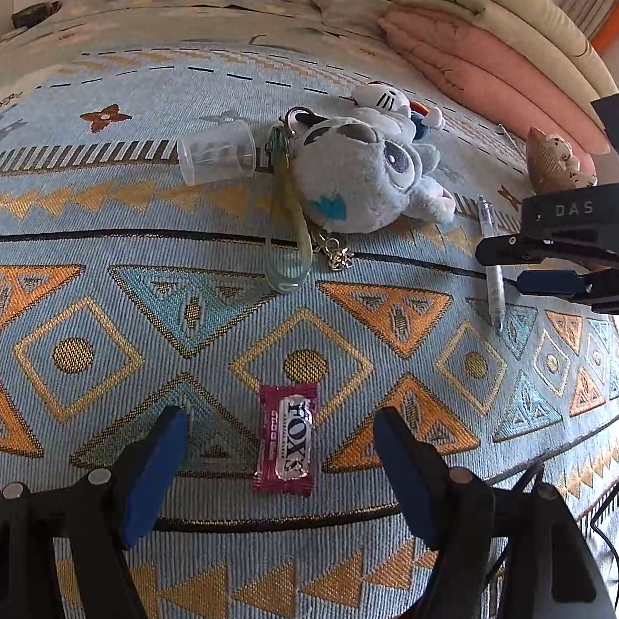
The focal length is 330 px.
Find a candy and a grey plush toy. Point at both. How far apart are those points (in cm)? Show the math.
Candy: pixel (284, 470), depth ≈ 10.8 cm
Grey plush toy: pixel (361, 173), depth ≈ 14.0 cm
Difference across the image ≈ 13.0 cm
Depth difference = 14.0 - 10.8 = 3.2 cm
Distance = √(difference across the image² + depth difference²) = √(13.0² + 3.2²) = 13.4 cm
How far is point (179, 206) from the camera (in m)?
0.16
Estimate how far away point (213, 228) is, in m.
0.16
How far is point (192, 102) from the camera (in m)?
0.22
